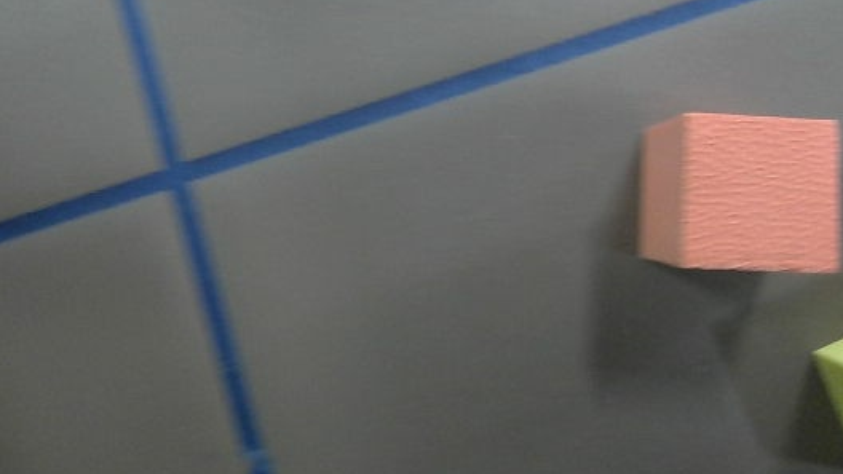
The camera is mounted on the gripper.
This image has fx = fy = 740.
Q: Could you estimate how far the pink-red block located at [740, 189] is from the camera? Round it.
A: about 30 centimetres
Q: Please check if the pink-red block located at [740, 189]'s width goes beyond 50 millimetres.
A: yes
